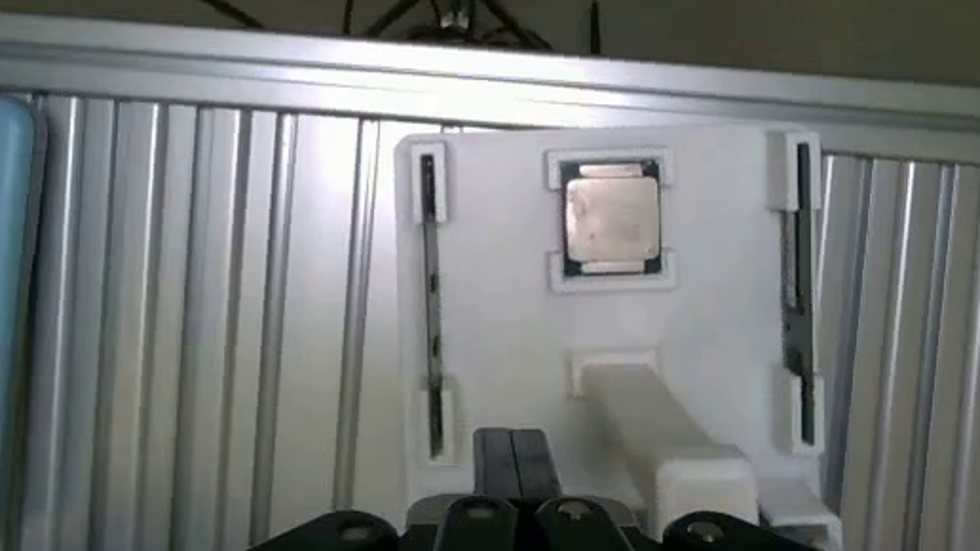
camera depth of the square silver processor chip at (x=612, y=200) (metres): 0.34
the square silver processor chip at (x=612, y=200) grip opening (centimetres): 4
